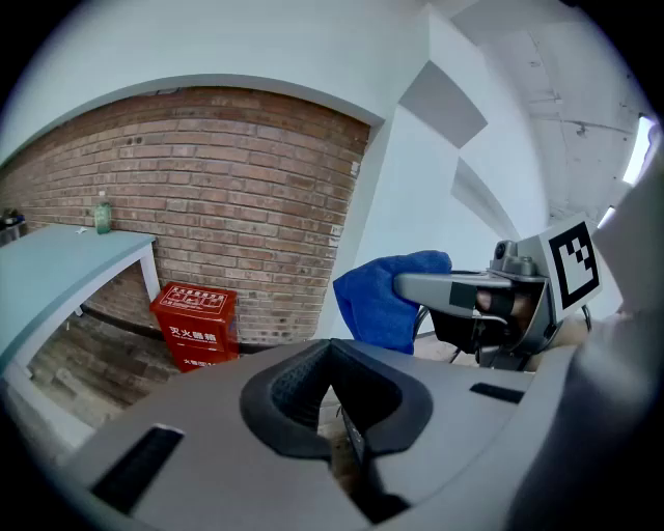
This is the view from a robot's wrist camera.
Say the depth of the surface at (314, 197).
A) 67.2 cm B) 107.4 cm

A) 67.2 cm

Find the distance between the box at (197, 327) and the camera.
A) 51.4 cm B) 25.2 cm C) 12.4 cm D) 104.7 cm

A) 51.4 cm

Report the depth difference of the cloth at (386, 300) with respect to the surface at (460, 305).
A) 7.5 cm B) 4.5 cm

B) 4.5 cm

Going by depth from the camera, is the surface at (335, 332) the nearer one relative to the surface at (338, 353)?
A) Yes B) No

B) No

